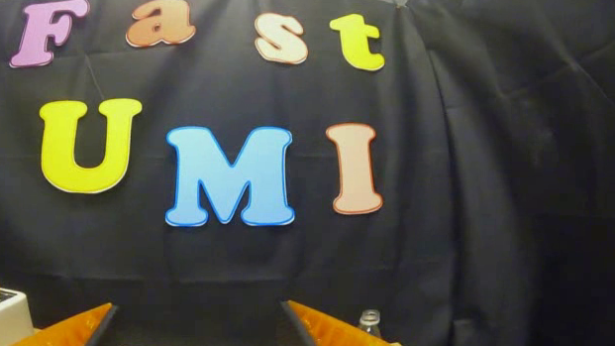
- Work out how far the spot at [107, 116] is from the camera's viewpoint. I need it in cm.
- 77.4 centimetres, roughly.
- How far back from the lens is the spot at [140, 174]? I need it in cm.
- About 77.3 centimetres from the camera.
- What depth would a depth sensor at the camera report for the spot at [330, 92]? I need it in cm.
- 98.1 centimetres from the camera.
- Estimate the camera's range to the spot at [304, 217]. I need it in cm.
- Roughly 87.8 centimetres.
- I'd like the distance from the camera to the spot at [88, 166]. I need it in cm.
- Maybe 73.7 centimetres.
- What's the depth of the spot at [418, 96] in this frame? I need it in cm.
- Roughly 103.5 centimetres from the viewpoint.
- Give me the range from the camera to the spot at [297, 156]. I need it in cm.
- Roughly 90.6 centimetres from the viewpoint.
